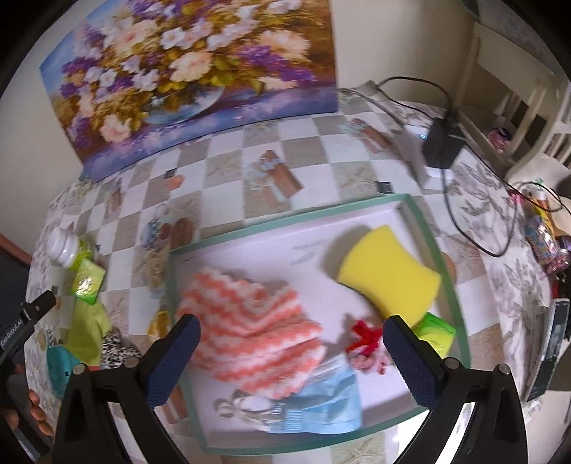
Tell me how far into the scene the yellow sponge @ <389, 278> sits, measured from the camera.
Answer: 19 centimetres
Tell me how far into the scene the spot at pixel <352, 156> sits, measured from the camera.
Answer: 29 centimetres
Tell me how far into the scene the spot at pixel <258, 82> sits, measured from the camera.
Answer: 29 centimetres
Tell me how far into the scene the orange-and-white zigzag cloth @ <250, 318> sits, measured from the camera.
Answer: 17 centimetres
Tell me how far into the scene the green packet @ <437, 332> sits, measured from the camera.
Answer: 17 centimetres
Tell me how far into the scene the light blue face mask @ <321, 403> sits, measured from the camera.
Answer: 15 centimetres
For this photo, is the spot at pixel <195, 245> or the spot at pixel <223, 281> closer to the camera?
Answer: the spot at pixel <223, 281>
